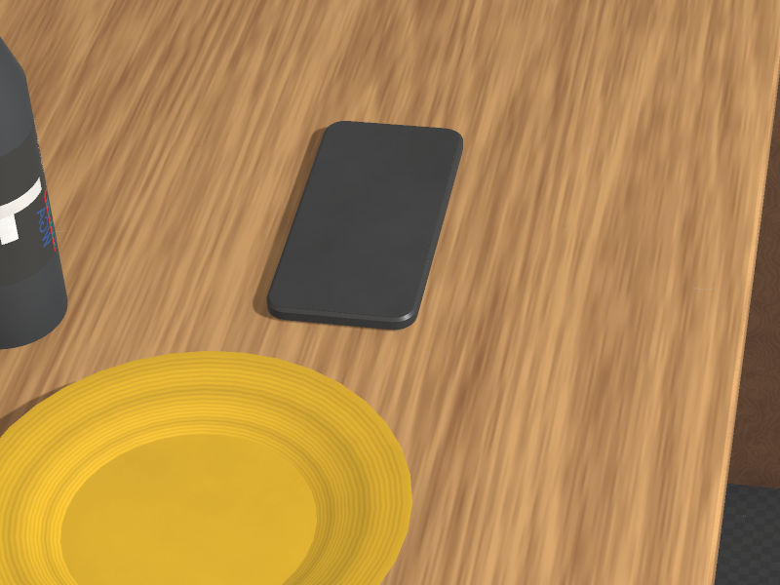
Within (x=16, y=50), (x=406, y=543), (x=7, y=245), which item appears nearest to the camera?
(x=406, y=543)

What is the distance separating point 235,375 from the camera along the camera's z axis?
3.703 ft

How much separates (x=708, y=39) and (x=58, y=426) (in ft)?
1.49

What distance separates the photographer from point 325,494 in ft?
3.54

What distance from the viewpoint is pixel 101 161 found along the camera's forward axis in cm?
128.4

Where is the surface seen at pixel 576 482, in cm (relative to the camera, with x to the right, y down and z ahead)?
(8.5, 8.7, 108.4)

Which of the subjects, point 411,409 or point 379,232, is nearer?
point 411,409

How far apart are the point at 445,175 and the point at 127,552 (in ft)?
0.97

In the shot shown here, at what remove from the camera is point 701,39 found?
1340 millimetres

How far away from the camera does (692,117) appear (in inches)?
50.62

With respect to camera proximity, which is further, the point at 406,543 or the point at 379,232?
the point at 379,232

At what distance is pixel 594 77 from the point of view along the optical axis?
1318 mm

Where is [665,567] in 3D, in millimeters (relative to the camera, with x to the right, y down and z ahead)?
(121, 121, 1042)

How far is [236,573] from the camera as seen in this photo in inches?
41.22

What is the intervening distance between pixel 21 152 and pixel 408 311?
20.4cm

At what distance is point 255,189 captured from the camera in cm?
125.8

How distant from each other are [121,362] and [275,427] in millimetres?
98

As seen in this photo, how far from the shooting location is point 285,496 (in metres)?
1.08

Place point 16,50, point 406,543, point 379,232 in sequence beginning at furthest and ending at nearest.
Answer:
point 16,50
point 379,232
point 406,543

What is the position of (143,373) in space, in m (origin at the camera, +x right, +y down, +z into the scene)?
(-0.117, 0.039, 1.131)

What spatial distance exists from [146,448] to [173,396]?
0.03 m

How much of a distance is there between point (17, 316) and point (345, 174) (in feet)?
0.65

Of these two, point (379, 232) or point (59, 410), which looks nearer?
point (59, 410)
